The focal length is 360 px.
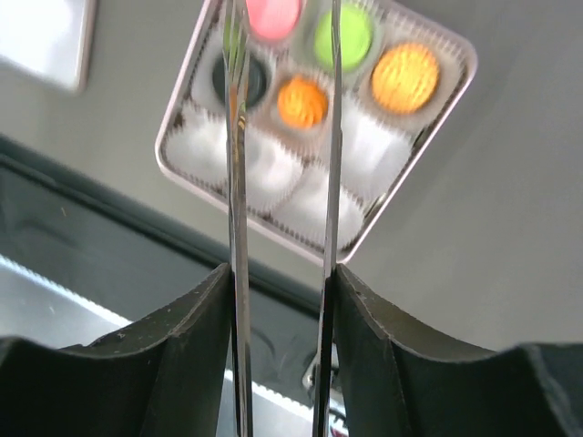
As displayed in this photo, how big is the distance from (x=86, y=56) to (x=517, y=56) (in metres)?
0.365

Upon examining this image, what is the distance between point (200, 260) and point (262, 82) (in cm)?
19.9

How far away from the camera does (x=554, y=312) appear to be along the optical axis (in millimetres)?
321

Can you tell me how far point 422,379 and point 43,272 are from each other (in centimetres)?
49.9

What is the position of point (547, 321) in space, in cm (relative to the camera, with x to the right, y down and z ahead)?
(23.6, 9.3, 32.6)

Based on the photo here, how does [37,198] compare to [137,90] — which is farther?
[37,198]

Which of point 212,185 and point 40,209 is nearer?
point 212,185

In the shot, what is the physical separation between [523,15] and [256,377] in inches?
16.45

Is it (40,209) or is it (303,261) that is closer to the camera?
(303,261)

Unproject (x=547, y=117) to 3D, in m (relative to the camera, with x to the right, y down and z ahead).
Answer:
(0.197, -0.079, 0.270)

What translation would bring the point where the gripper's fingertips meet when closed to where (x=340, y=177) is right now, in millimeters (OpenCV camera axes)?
(43, -55, 137)

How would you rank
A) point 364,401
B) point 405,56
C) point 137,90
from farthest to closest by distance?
point 137,90
point 405,56
point 364,401

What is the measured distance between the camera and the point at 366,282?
0.351 m

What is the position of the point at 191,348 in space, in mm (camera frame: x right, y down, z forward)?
(-22, 28, 79)

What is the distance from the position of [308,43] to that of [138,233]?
0.263 m

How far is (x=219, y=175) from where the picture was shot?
31.5cm

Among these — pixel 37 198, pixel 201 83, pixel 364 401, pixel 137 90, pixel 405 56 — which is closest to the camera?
pixel 364 401

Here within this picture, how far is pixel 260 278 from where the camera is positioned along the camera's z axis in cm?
38.0

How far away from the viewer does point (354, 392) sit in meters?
0.098

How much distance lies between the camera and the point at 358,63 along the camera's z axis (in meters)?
0.262

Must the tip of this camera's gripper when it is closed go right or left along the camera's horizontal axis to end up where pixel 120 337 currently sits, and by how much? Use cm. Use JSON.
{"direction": "left", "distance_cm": 3.2}

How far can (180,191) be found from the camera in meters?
0.359

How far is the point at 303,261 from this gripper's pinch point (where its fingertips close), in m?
0.211

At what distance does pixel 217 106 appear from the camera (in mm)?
297

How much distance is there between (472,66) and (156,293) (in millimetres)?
370

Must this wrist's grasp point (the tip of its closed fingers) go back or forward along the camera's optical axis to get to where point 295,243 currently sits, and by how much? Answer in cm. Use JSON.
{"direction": "forward", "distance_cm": 15.3}

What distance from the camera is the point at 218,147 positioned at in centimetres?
32.5
